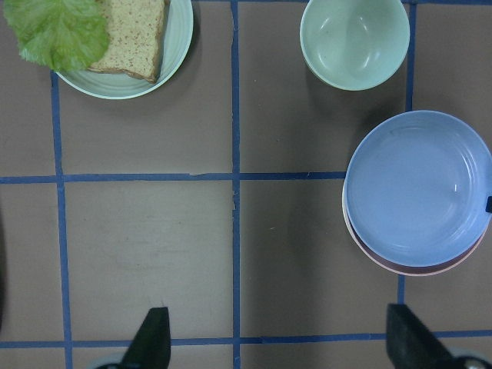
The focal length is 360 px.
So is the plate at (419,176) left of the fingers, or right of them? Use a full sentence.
Aligning the TCP with the plate at (419,176) requires a shift to the right.
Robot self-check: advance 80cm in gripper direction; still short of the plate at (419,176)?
no
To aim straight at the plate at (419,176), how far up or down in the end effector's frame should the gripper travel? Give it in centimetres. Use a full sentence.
The TCP, moving up or down in the tool frame to center on the plate at (419,176), needs to go 3.2cm up.
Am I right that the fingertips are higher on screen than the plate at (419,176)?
No.
